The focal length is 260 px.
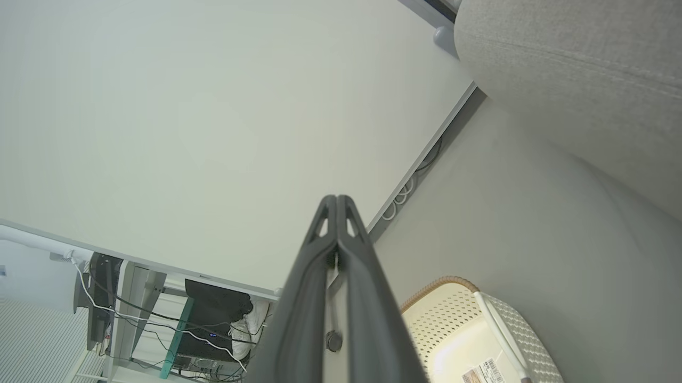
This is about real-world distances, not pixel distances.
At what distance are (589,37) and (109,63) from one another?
765 millimetres

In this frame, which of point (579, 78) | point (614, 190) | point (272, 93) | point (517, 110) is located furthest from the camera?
point (272, 93)

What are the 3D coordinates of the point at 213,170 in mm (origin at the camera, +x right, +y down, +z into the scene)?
(-330, -50, 684)

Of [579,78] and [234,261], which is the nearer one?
[579,78]

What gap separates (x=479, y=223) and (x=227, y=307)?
1.664m

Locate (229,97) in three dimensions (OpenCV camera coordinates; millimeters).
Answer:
(-252, -212, 596)

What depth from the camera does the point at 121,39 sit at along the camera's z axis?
508 millimetres

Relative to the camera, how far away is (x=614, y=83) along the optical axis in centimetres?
15.9

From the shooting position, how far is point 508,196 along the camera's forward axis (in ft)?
1.809

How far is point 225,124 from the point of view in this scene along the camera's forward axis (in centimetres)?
62.7

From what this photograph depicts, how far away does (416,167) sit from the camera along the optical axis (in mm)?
769

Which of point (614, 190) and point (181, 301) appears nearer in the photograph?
point (614, 190)

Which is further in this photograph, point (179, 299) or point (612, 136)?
point (179, 299)

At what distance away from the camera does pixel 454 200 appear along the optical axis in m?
0.683

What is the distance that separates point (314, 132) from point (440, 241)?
17.02 inches

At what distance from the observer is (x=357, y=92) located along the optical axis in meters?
0.633

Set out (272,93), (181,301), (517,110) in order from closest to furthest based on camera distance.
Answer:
(517,110)
(272,93)
(181,301)

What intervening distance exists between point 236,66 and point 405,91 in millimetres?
400

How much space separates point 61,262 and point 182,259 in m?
0.434

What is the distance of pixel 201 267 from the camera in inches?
33.58

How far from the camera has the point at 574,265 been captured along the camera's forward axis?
1.321 ft

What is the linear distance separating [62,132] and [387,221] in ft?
3.022

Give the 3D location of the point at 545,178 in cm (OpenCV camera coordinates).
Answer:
(40.3, -2.1, 49.4)
